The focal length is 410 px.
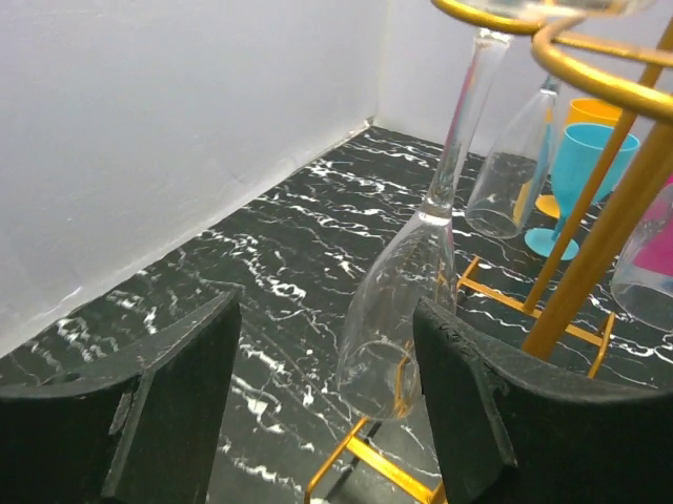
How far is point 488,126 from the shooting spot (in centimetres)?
83.5

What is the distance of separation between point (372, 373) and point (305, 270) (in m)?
0.330

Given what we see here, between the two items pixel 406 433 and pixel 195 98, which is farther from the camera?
pixel 195 98

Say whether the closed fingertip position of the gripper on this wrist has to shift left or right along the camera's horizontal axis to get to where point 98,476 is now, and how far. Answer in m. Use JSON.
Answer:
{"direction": "left", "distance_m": 0.035}

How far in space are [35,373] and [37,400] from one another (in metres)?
0.452

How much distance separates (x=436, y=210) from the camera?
16.3 centimetres

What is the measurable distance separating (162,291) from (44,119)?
0.219 meters

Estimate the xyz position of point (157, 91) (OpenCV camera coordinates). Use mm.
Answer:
(-208, -198, 496)

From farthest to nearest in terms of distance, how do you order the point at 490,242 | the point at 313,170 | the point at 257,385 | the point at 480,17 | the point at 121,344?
1. the point at 313,170
2. the point at 490,242
3. the point at 121,344
4. the point at 257,385
5. the point at 480,17

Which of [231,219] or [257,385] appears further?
[231,219]

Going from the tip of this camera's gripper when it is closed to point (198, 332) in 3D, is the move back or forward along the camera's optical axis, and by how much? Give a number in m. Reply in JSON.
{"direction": "back", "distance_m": 0.042}

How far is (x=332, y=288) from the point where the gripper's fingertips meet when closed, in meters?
0.366

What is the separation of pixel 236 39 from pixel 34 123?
0.943 feet

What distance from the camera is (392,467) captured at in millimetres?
294

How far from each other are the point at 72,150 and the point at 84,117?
0.038m

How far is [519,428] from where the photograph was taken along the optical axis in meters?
0.065

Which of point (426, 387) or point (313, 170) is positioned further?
point (313, 170)

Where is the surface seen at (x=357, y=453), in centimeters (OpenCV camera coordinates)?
(2.1, 14.7, 30.3)

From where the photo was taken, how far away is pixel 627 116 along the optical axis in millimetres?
295

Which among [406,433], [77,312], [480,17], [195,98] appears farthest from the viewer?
[195,98]

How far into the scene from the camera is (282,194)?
68.9cm

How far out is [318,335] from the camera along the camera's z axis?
454mm

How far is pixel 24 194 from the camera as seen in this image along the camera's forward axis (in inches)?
16.21

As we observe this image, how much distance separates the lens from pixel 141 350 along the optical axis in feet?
0.310

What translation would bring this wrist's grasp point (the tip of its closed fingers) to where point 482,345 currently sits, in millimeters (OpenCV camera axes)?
(38, 3, -52)

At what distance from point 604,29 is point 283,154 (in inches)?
22.02

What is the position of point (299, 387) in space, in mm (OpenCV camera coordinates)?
(-29, 130, 401)
